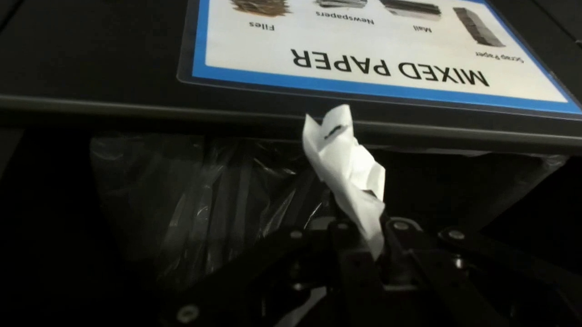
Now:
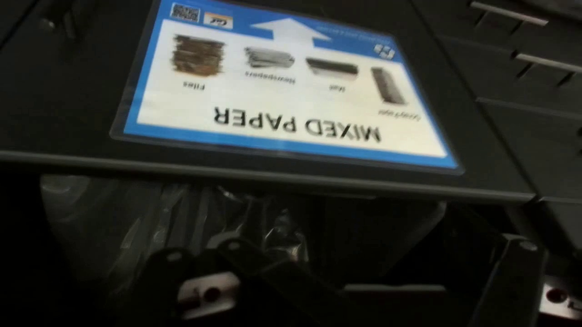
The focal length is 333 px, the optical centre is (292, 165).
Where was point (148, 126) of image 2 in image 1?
[219, 68]
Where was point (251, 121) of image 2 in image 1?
[336, 63]
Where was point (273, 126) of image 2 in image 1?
[363, 69]
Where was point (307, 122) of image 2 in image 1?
[400, 65]
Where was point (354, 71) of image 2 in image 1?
[436, 12]
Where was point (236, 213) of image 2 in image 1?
[279, 188]
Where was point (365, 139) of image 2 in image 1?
[471, 83]
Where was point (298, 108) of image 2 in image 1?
[385, 50]
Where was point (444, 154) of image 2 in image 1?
[564, 100]
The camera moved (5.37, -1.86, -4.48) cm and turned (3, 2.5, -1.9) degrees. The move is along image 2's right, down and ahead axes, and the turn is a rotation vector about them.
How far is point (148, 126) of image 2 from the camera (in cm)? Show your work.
In image 1: (219, 68)
Lens distortion: small
Without the rotation = (219, 68) rotated by (-3, -2.5, 1.9) degrees = (208, 83)
Disparity in x = 208 - 148 = 60 px
Pixels from centre = 208 - 292 = -84 px
Depth = (focal length * move right - pixels from centre * move ahead) / disparity = (333 * 5.37 - (-84) * (-4.48)) / 60 = (1788.21 - 376.32) / 60 = 1411.89 / 60 = 23.5 cm
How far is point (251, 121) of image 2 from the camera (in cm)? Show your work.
In image 1: (336, 63)
Lens distortion: small
Without the rotation = (336, 63) rotated by (-3, -2.5, 1.9) degrees = (324, 83)
Disparity in x = 324 - 251 = 73 px
Pixels from centre = 324 - 292 = 32 px
Depth = (focal length * move right - pixels from centre * move ahead) / disparity = (333 * 5.37 - 32 * (-4.48)) / 73 = (1788.21 - (-143.36)) / 73 = 1931.57 / 73 = 26.5 cm
